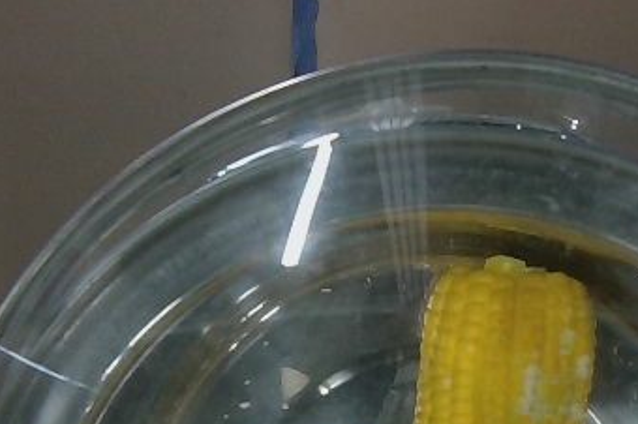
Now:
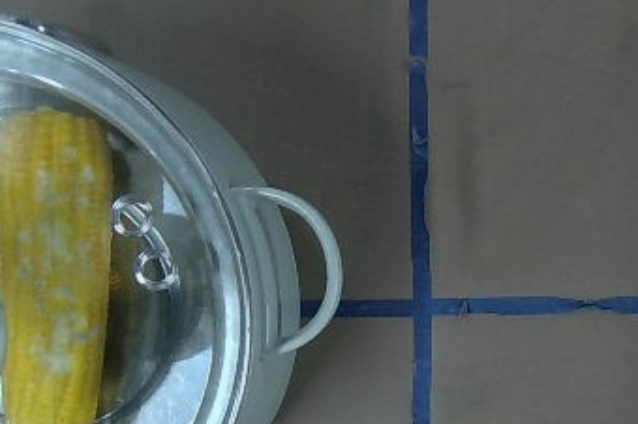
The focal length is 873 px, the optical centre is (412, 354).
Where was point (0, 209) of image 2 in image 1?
[443, 421]
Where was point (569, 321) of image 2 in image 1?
out of view
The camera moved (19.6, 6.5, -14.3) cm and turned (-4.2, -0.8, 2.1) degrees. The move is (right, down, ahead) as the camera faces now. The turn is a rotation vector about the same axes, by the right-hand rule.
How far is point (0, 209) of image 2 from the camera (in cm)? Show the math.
In image 1: (443, 421)
Lens distortion: small
Corrected for the turn = (443, 421) rotated by (4.2, 0.8, -2.1) degrees = (456, 356)
Disparity in x = 456 - 0 = 456 px
Pixels from centre = 456 - 412 = 44 px
Depth = (focal length * move right - pixels from centre * move ahead) / disparity = (873 * 19.6 - 44 * (-14.3)) / 456 = (17110.8 - (-629.2)) / 456 = 17740 / 456 = 38.9 cm
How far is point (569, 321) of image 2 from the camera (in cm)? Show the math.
In image 1: out of view, so can't triangulate
Depth: about 48.1 cm
